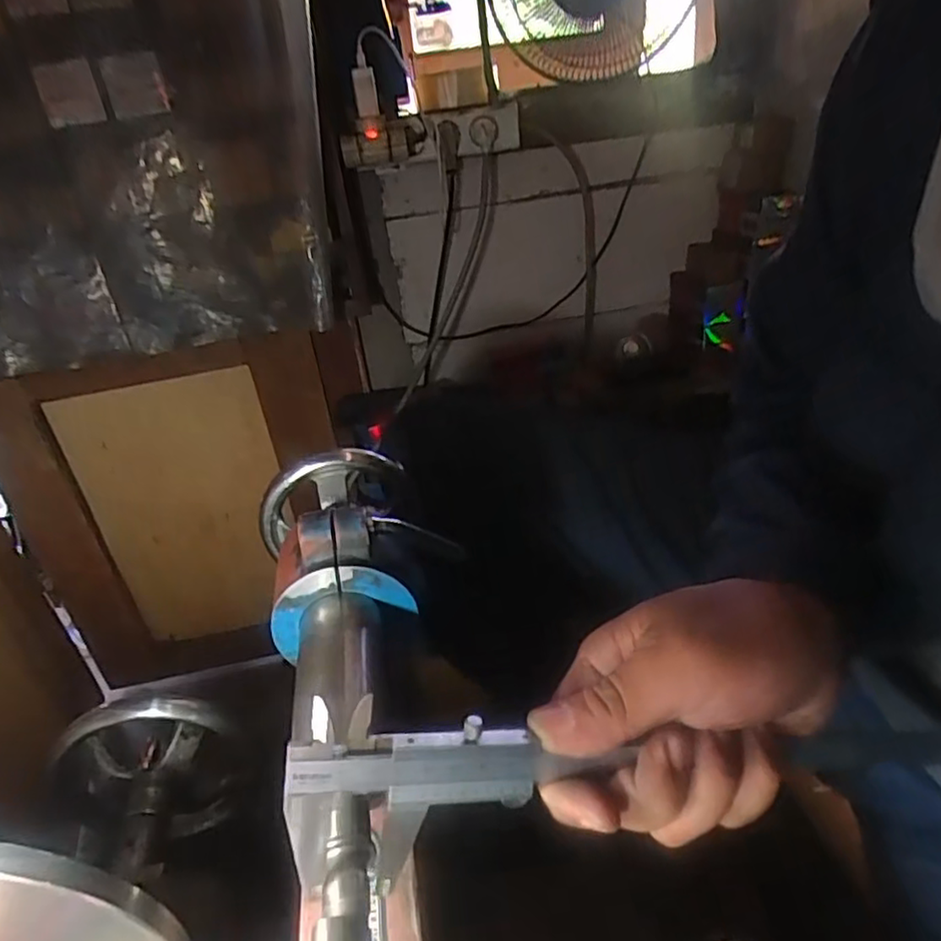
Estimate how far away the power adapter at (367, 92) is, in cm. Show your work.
Edge pixels: (361, 66), (369, 118)
True size ≈ 6.8 cm
Size in pixels = √((369 - 361)² + (118 - 66)²) = 53 px
Focal length ≈ 650 px
Distance from the camera = focal length · true size / size in pixels = 650 · 6.8 / 53 = 83.4 cm
